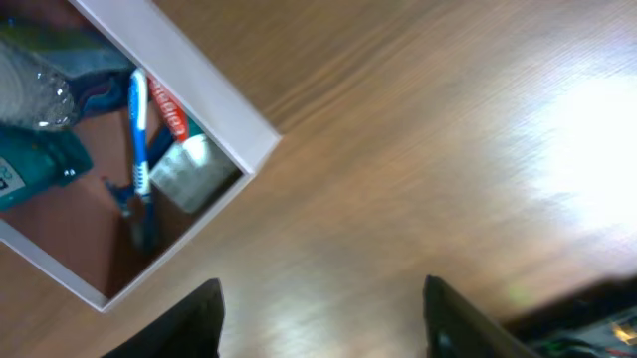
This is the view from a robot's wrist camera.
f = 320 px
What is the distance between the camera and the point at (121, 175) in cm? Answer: 32.0 centimetres
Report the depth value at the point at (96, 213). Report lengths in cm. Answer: 32.2 centimetres
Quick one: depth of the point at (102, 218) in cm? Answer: 32.3 centimetres
